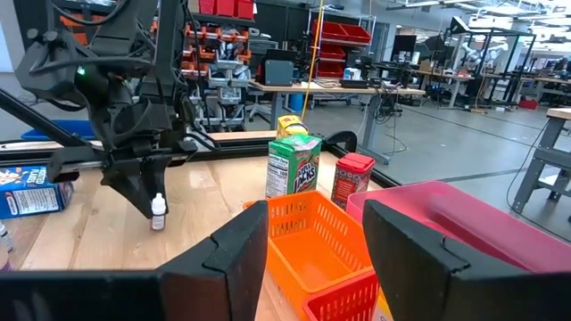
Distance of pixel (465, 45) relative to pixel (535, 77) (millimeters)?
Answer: I'd say 1370 millimeters.
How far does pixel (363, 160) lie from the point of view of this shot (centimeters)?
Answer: Close to 45.7 centimeters.
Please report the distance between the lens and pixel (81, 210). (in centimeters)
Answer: Depth: 40.3 centimeters.
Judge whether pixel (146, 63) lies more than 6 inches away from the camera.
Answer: yes
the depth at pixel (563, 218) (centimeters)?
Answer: 219.8 centimeters from the camera.
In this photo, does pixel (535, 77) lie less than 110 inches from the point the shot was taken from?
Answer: no
